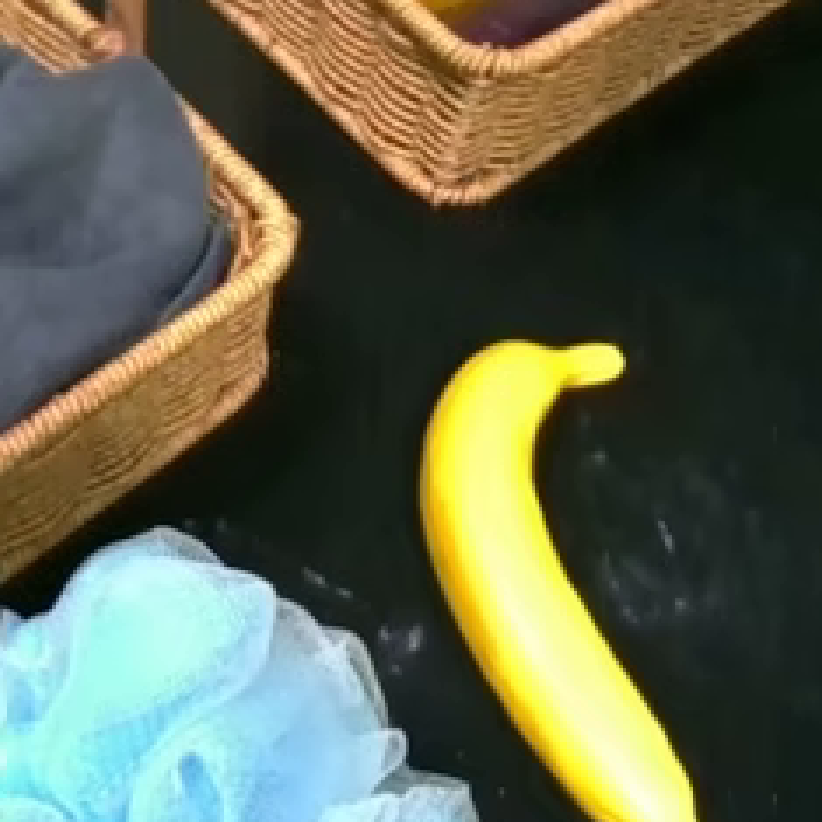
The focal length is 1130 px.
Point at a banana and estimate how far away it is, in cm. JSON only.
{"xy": [547, 666], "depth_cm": 33.4}
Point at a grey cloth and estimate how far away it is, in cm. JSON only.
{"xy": [5, 232], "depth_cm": 33.8}
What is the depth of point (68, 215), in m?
0.337
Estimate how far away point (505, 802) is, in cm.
34.2
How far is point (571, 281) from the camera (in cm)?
43.2
